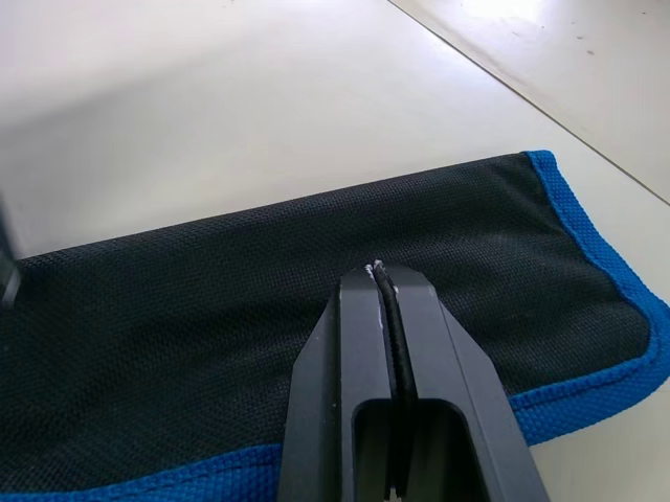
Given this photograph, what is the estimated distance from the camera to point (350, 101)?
16.7 cm

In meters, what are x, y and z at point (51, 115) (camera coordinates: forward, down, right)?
(0.146, -0.047, -0.101)

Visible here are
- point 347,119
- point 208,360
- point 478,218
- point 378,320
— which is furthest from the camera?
point 347,119

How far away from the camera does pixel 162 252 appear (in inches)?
3.95

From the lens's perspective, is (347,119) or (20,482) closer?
(20,482)

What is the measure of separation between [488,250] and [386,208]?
28mm

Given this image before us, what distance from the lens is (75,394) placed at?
8.2cm

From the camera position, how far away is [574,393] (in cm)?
8.3

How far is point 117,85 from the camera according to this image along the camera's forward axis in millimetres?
157

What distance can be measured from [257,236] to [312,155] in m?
0.053

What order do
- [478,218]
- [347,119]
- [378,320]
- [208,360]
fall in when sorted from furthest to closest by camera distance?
[347,119] > [478,218] > [208,360] > [378,320]

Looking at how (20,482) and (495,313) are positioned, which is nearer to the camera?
(20,482)

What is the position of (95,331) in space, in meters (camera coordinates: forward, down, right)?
(0.089, 0.018, -0.052)

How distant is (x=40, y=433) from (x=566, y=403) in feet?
0.338

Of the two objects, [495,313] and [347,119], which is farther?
[347,119]

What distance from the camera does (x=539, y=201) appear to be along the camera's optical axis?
118 millimetres

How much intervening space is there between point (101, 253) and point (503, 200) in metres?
0.107

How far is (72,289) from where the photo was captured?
0.095 meters

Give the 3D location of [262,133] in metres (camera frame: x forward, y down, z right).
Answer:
(0.151, -0.042, -0.026)

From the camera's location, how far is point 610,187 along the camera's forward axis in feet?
0.520

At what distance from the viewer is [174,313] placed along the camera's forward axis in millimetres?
92

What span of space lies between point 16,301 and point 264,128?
9.4cm

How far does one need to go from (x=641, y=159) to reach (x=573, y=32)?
9.3cm
